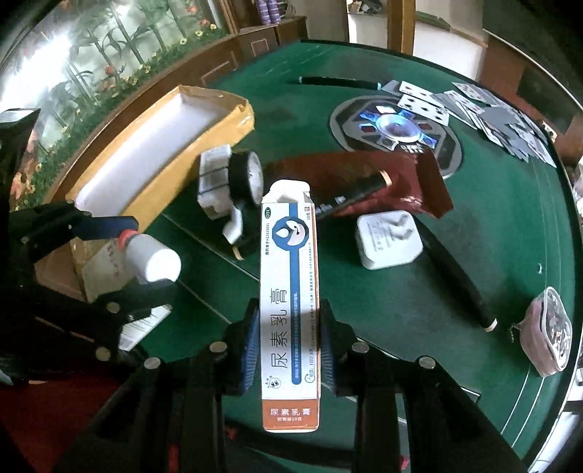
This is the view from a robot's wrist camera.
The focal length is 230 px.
I'm about to grab the cardboard box at (288, 298). How wide is it (centimeters)? Roughly is fine.
3 cm
Estimate the camera's range to the cardboard box at (288, 298).
1: 23 cm 2: 11 cm
2
